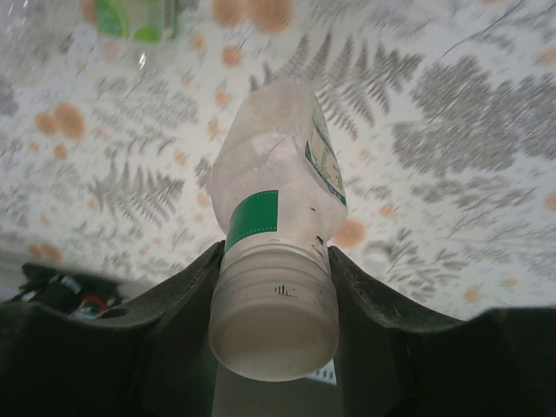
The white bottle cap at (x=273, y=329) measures 0.036 m across.
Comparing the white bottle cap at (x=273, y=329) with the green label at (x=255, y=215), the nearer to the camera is the white bottle cap.
